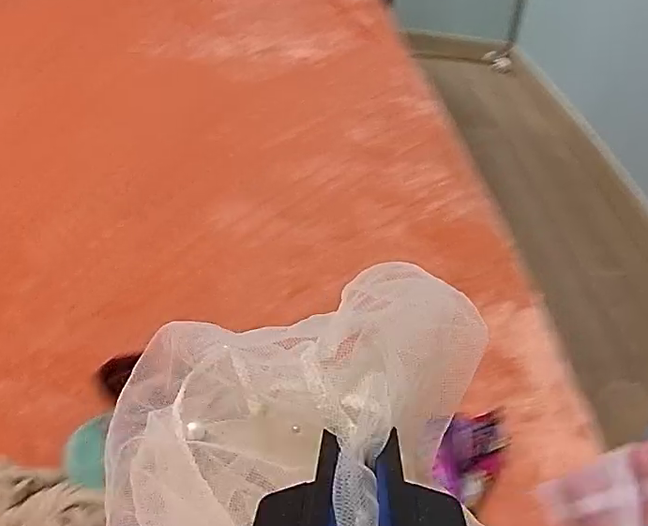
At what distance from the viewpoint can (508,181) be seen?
1459 mm

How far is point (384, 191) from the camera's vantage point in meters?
0.52

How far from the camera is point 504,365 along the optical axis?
38.9cm

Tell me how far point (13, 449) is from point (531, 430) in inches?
12.98

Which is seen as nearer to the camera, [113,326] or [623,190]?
[113,326]

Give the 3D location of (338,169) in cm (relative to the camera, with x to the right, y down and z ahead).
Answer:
(1.3, -8.8, 53.7)

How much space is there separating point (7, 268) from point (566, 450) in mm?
432

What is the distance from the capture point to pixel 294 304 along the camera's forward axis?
41.0cm

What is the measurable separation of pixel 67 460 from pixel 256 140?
368mm

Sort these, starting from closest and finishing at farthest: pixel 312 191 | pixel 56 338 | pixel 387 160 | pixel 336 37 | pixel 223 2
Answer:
1. pixel 56 338
2. pixel 312 191
3. pixel 387 160
4. pixel 336 37
5. pixel 223 2

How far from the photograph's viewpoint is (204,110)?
595 mm

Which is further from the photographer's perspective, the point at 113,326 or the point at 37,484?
the point at 113,326

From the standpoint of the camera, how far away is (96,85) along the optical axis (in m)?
0.62

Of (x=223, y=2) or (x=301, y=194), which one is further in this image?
(x=223, y=2)

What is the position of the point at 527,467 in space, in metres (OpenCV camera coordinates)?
(0.127, 0.127, 0.330)

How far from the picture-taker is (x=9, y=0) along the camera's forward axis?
0.85 m

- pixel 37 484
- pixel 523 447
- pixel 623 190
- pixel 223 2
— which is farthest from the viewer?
pixel 623 190

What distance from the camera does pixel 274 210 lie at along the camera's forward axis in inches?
19.06

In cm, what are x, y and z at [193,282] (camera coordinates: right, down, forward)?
(-9.5, 1.4, 41.6)

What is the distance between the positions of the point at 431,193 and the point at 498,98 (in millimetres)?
1467

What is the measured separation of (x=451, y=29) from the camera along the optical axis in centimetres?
203.3

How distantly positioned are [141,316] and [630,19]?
154.3 centimetres

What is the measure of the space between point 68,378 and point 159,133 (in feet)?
0.96
